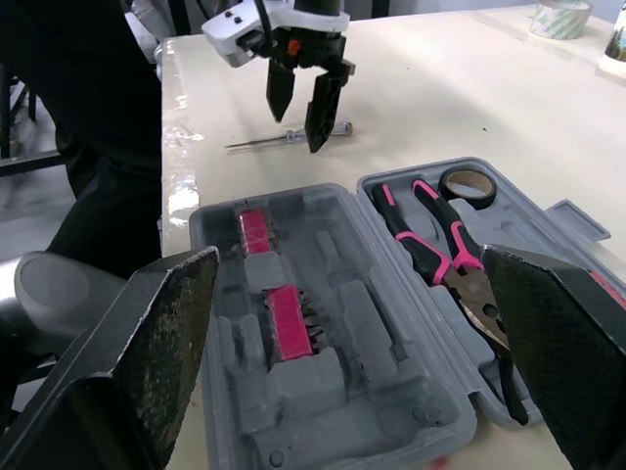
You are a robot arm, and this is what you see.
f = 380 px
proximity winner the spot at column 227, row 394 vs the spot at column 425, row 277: The spot at column 227, row 394
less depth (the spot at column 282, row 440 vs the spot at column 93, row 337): The spot at column 93, row 337
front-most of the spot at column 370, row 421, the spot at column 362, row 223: The spot at column 370, row 421
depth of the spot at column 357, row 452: 169 mm
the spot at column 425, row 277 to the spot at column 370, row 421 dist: 94 mm
